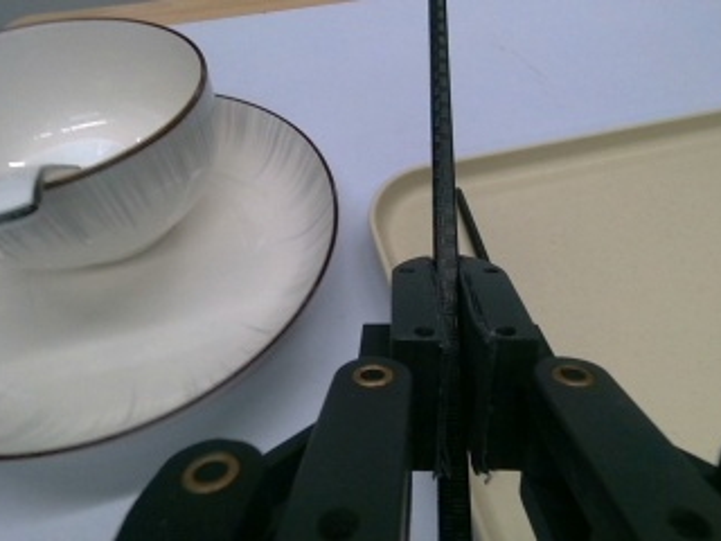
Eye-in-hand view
please estimate depth for the point at (3, 194)
A rough figure will do. Reply in plain English.
Measured from the camera, the point at (3, 194) is 13 centimetres away.
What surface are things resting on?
They are resting on a flat, pale white surface.
Checking: how far is pixel (568, 307) from pixel (235, 57)? A rough figure will do. Reply in plain English.
The vector from pixel (568, 307) to pixel (235, 57) has a length of 26 centimetres.
is pixel (652, 287) further away than 11 centimetres from cam
True or false?
True
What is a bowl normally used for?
It is normally used for holding food such as soup or cereal.
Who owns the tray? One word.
Unknown
